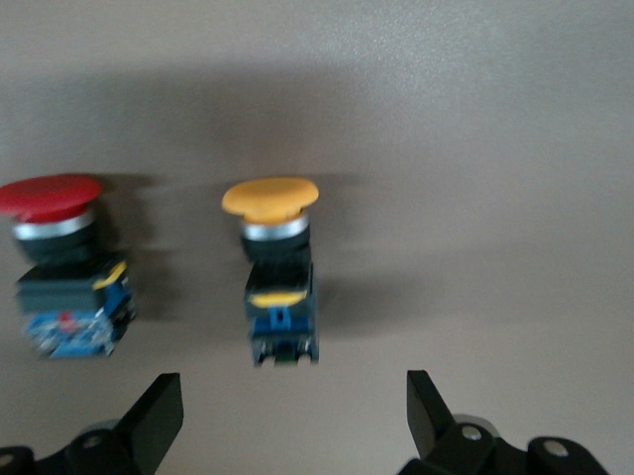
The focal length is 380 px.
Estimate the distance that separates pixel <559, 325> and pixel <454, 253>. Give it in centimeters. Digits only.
7.5
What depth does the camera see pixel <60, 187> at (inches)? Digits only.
6.2
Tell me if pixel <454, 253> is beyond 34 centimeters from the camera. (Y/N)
N
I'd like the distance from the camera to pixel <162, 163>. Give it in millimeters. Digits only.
172
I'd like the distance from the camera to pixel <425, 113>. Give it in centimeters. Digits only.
16.5
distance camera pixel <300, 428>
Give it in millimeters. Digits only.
229
